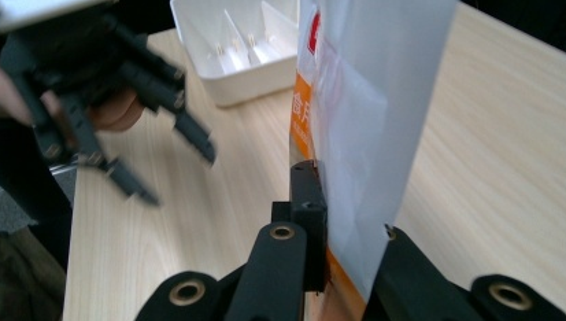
### Compute the depth of the spot at pixel (437, 114) in camera coordinates. [m]
0.327 m.

### When you look at this picture and think about how far things are from the camera, which would you say is nearer, the spot at pixel (459, 56) or the spot at pixel (178, 148)?
The spot at pixel (178, 148).

### At what distance from the camera does the spot at pixel (404, 206) appear? [m]
0.259 m.

### Camera-to-spot at pixel (17, 81) range? [m]
0.178 m.

